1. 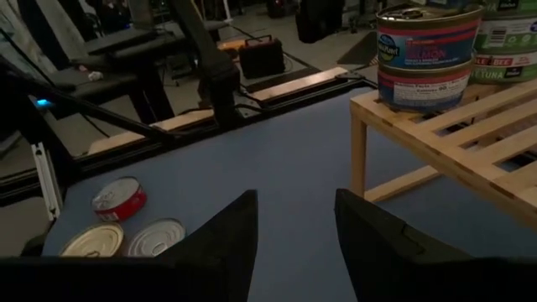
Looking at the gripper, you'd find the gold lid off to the left in this shot.
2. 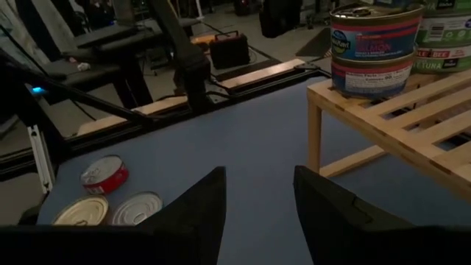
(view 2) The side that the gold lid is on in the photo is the left.
